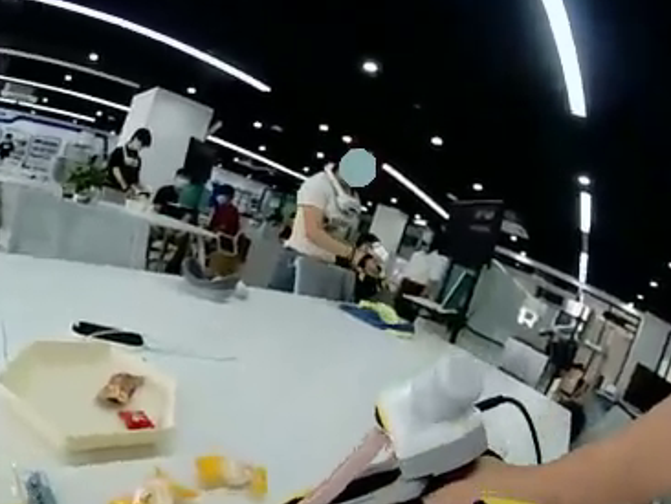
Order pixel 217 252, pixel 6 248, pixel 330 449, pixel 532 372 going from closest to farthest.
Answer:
pixel 330 449 → pixel 6 248 → pixel 217 252 → pixel 532 372

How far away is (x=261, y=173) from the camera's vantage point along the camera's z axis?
6.012m

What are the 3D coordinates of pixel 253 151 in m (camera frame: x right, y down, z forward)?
(-1.229, -1.637, 5.988)

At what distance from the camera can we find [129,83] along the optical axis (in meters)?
4.897

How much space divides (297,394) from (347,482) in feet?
1.231

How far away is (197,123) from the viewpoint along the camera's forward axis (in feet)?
17.402

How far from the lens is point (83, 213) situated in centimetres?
98.6

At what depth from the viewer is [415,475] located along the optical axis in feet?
0.721

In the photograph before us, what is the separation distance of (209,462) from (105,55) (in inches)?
231.12

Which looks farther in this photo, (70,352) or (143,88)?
(143,88)

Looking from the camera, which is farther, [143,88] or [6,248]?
[143,88]

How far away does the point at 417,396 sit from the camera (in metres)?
0.235

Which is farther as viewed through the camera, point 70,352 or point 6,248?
point 6,248

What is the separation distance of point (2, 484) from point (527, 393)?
5.570 feet

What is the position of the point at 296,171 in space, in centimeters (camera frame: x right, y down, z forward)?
(-57.3, -126.3, 596.9)

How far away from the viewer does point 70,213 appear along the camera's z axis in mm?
947

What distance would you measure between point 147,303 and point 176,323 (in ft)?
0.389

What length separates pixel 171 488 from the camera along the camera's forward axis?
25.7 centimetres

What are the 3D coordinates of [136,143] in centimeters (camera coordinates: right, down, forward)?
(-211.0, -129.6, 380.8)

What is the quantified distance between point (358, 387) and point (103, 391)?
0.516 m

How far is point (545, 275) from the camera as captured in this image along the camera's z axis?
19.630 feet

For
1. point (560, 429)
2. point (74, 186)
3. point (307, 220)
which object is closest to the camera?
point (560, 429)

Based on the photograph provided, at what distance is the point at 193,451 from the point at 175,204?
3.968 m
